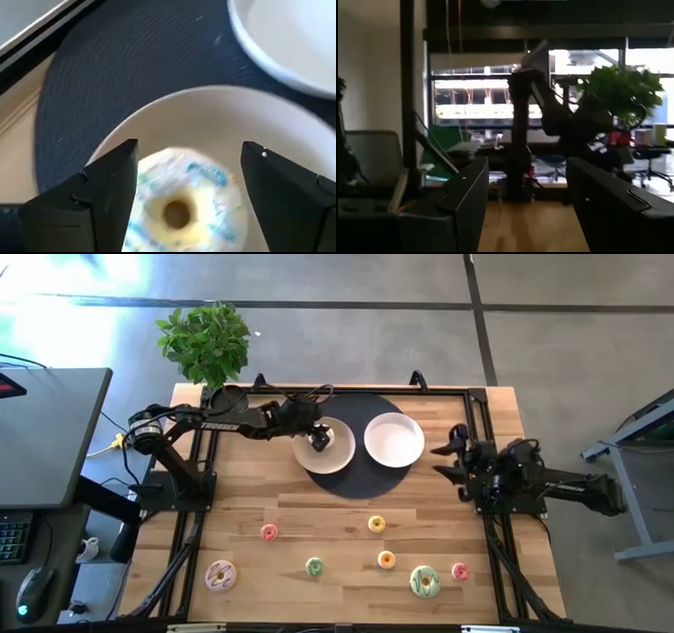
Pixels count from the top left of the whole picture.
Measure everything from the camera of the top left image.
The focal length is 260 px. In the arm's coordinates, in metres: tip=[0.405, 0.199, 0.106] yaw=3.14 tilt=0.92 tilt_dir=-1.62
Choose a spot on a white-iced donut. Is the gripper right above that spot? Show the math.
White-iced donut: pixel (178, 206)
Going straight down, the gripper lands at: (184, 191)
Error right in the picture ≈ -0.003 m
Error up in the picture ≈ -0.008 m
Picture right, in the arm's axes = (cos(yaw), sin(yaw)) = (cos(3.14), sin(3.14)) = (-1.000, 0.002)
Picture up, in the arm's axes = (-sin(yaw), cos(yaw)) = (-0.002, -1.000)
Move = error right × picture right + error up × picture up = -0.003 × (-1.000, 0.002) + (-0.008) × (-0.002, -1.000) = (0.003, 0.008) m
New position = tip + move = (0.405, 0.199) + (0.003, 0.008) = (0.408, 0.207) m
Length of the move = √(0.003² + 0.008²) = 0.009 m
Lined up (within 0.02 m)? 0.009 < 0.02, so yes
